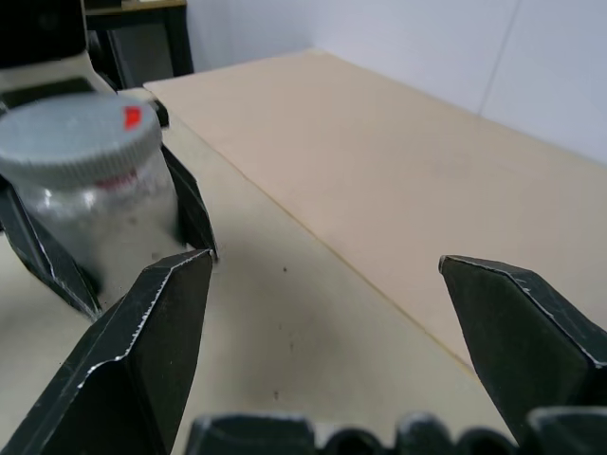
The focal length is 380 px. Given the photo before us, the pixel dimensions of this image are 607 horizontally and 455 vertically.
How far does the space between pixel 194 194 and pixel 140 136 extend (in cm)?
4.9

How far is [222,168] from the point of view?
0.462 m

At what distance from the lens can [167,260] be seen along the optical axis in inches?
3.23

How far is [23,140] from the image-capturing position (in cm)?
9.5

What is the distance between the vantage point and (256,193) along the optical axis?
16.66 inches

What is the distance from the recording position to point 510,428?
2.90 inches

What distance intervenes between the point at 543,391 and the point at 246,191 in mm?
381

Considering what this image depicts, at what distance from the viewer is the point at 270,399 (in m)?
0.240

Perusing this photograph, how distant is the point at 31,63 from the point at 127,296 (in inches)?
4.12

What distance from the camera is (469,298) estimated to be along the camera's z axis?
0.290 feet

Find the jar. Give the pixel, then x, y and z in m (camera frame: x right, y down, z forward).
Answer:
[95, 204], at (-0.054, -0.006, 0.100)

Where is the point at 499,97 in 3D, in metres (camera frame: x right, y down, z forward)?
(0.323, -0.206, 0.600)

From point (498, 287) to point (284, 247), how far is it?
28.5 centimetres

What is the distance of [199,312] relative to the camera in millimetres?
89

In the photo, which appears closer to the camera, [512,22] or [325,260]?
[325,260]

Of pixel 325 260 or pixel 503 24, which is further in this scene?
pixel 503 24

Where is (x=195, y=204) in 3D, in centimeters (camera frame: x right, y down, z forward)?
(-4.0, -0.8, 14.6)

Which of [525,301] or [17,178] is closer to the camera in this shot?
[525,301]
